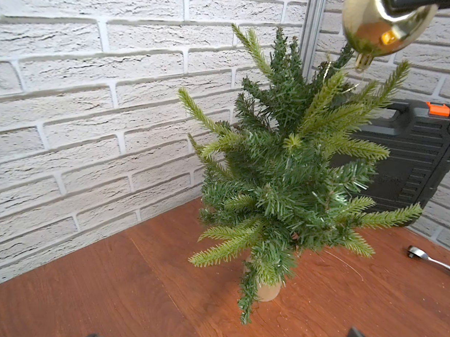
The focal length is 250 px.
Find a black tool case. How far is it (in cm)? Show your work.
Pixel: (426, 132)
Edges: (411, 100), (423, 206)
Apparent span = √((423 − 411)² + (206 − 100)²) = 107 px
Actual span ≈ 24.8 cm
Distance from the camera = focal length × actual span / apparent span = 250 × 24.8 / 107 = 57.9 cm
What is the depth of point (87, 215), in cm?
53.9
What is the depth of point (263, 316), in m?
0.440
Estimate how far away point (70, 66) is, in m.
0.411
